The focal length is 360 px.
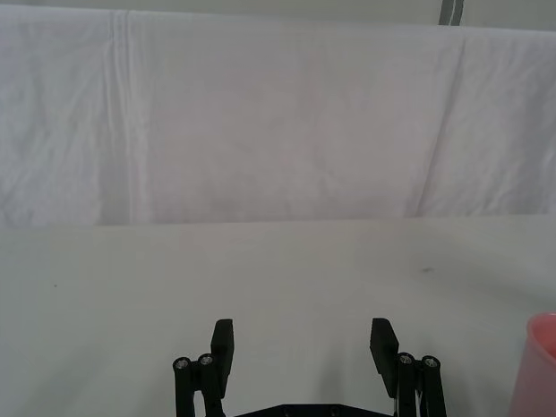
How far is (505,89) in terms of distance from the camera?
0.588 meters

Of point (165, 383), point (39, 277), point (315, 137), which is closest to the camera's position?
point (165, 383)

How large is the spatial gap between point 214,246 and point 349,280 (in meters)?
0.195

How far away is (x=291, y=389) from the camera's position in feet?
0.989

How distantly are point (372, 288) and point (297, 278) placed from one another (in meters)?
0.092

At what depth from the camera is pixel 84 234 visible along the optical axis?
0.537 metres

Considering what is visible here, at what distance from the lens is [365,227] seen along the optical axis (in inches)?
22.71

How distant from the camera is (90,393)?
0.962ft

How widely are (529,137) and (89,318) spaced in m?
0.748

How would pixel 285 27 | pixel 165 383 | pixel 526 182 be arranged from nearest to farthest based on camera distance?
pixel 165 383 → pixel 285 27 → pixel 526 182

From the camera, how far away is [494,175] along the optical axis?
2.171 ft

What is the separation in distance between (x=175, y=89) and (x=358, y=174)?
0.331m

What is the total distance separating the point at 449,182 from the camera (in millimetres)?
656

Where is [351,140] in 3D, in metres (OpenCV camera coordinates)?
(0.124, -0.114, 0.597)

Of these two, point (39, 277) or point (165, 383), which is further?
point (39, 277)

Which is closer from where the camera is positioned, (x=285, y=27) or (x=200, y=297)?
(x=200, y=297)

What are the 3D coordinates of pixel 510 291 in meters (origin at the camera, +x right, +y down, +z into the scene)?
(0.284, 0.101, 0.425)

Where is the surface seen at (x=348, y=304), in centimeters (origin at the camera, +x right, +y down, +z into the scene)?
(8.0, 10.9, 39.9)

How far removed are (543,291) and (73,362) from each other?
0.527m

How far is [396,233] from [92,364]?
0.443 meters

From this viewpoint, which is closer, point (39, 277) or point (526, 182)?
point (39, 277)

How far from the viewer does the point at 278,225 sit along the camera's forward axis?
1.902 ft

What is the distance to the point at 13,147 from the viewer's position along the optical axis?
21.22 inches
